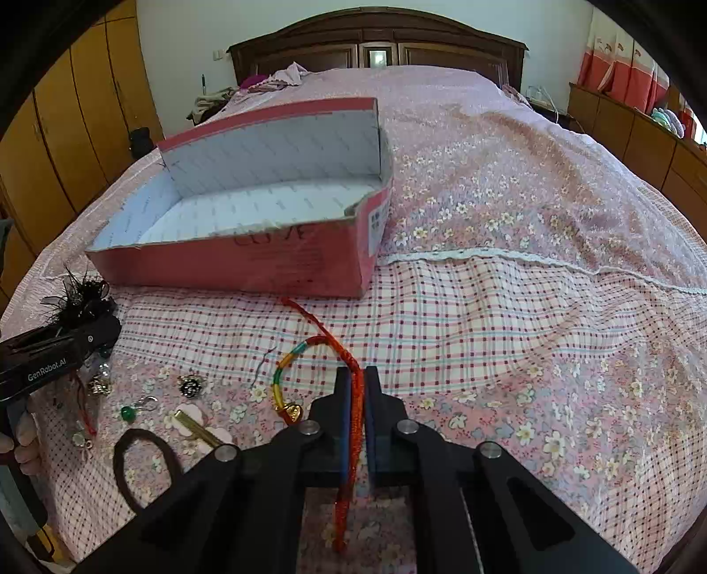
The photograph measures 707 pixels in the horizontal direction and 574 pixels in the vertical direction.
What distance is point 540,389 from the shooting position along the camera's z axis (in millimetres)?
91

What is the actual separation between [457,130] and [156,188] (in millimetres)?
466

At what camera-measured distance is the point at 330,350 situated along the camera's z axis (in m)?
0.13

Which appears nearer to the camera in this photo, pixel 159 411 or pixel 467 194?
pixel 159 411

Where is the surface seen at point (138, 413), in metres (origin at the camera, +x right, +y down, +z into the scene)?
(-0.126, 0.063, 0.112)

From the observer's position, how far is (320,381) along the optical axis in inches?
4.80

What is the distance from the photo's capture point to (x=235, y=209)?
0.24m

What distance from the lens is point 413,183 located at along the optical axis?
23.5 centimetres

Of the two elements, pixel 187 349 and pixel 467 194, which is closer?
pixel 187 349

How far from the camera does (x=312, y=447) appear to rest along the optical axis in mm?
70

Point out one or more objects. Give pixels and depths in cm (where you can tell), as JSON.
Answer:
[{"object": "gold clip", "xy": [195, 426], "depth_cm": 10.7}, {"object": "red box", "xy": [248, 265], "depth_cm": 14.3}, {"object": "dark brooch", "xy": [191, 385], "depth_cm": 12.3}, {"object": "brown hair tie", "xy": [142, 464]}, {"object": "green bead charm", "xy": [128, 413]}, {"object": "feather clip", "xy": [82, 300]}]

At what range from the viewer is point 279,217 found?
21.4 cm

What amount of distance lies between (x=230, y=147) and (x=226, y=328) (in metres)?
0.21

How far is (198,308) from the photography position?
0.511 feet

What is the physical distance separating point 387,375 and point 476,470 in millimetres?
65

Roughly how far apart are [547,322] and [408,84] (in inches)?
47.21

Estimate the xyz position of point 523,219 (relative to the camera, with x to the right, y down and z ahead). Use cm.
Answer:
(12.7, -6.5, 16.8)

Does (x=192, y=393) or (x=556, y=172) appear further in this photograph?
(x=556, y=172)
